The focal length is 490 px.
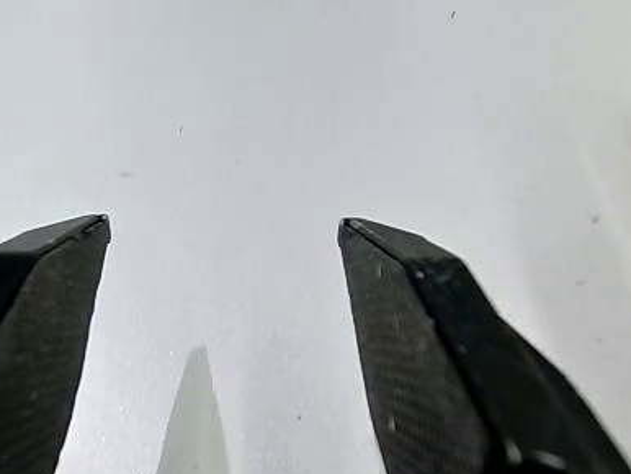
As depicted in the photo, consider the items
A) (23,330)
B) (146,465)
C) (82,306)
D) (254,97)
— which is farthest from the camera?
(254,97)

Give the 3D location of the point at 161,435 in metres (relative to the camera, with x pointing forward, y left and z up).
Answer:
(0.123, 0.039, -0.050)

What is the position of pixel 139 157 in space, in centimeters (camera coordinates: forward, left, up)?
(16.1, 6.0, 2.7)

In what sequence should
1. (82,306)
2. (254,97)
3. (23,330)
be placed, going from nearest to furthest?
(23,330) → (82,306) → (254,97)

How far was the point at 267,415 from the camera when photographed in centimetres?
12.9

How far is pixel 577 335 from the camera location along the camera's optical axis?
0.146 m

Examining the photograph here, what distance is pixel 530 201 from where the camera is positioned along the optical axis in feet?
0.548

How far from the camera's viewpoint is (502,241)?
0.159 m

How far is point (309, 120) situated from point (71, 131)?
85 millimetres

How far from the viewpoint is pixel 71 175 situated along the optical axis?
155 mm

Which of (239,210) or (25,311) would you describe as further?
(239,210)

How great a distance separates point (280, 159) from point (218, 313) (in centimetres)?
5.7

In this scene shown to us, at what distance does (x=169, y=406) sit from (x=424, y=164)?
10.9 cm

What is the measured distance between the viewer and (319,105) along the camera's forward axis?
180 mm

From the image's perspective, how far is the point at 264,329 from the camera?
0.139m

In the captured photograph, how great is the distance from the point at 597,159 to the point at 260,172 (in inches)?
4.36

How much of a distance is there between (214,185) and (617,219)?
12.4 centimetres

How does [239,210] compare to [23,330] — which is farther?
[239,210]

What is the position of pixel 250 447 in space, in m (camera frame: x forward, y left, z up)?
(0.125, 0.016, -0.052)

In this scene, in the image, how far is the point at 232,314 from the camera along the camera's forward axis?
140 mm

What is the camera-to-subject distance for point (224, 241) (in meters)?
0.150

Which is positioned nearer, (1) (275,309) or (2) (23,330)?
(2) (23,330)

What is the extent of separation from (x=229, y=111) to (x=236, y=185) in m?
0.033
